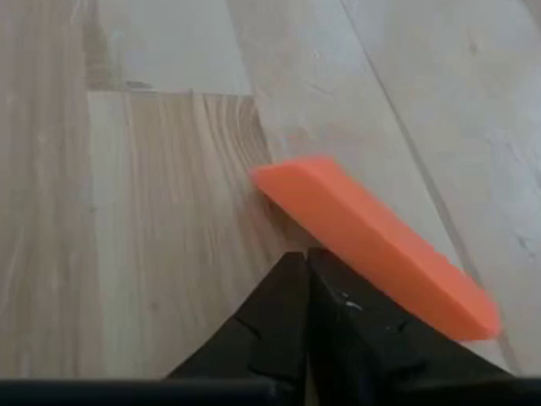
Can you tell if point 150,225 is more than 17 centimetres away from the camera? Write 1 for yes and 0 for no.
0

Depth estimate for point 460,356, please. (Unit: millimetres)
64 millimetres.

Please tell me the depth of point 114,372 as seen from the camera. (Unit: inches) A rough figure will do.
4 inches.

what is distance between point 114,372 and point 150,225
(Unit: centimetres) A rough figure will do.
3 centimetres.

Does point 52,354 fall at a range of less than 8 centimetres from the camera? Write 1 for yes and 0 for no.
0

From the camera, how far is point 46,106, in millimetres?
126 millimetres.

